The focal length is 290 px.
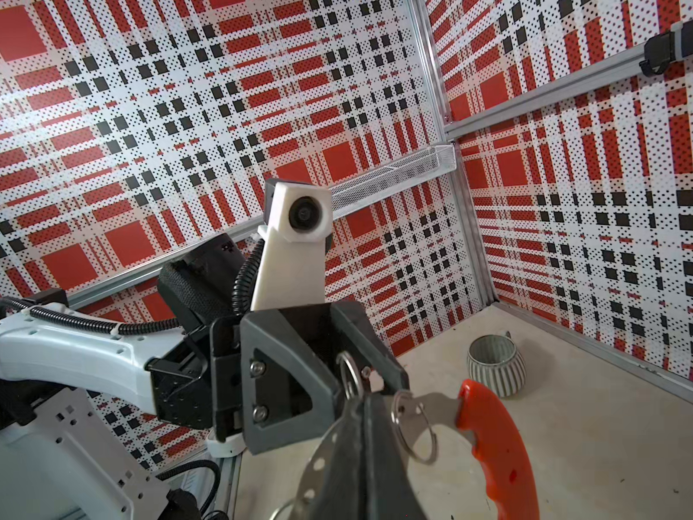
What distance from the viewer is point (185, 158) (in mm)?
624

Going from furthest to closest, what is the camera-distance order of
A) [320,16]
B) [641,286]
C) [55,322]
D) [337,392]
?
[320,16] → [641,286] → [55,322] → [337,392]

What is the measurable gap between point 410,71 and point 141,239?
2.319 ft

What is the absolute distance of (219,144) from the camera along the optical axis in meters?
0.634

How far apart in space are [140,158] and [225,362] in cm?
60.4

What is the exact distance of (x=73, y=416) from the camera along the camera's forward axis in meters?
0.363

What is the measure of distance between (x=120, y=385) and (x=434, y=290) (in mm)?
716

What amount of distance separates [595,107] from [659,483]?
47.5cm

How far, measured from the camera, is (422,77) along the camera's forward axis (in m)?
0.709

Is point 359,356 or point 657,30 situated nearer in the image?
point 359,356

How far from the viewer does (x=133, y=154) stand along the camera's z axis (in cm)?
60.2

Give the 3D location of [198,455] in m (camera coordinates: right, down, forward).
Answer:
(-0.356, 0.440, 0.729)

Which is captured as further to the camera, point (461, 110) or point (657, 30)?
point (461, 110)

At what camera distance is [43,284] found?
608mm

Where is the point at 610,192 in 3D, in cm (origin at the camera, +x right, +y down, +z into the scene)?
(42.9, -10.2, 44.6)

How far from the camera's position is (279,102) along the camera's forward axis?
25.43 inches

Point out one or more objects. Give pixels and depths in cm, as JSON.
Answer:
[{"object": "ribbed grey cup", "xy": [495, 365], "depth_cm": 49.4}]

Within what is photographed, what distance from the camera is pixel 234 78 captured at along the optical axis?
61.9 cm
